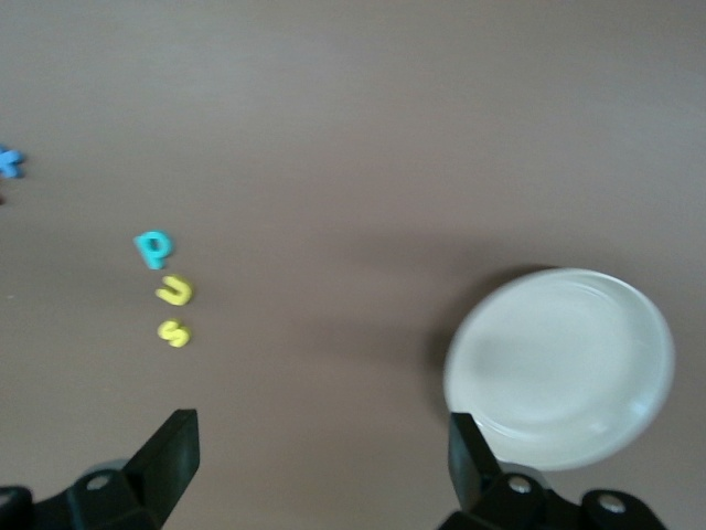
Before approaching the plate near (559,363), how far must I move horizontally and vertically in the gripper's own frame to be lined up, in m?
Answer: Right by 0.203m; down by 0.057m
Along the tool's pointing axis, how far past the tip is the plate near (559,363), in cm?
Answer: Around 22.4cm
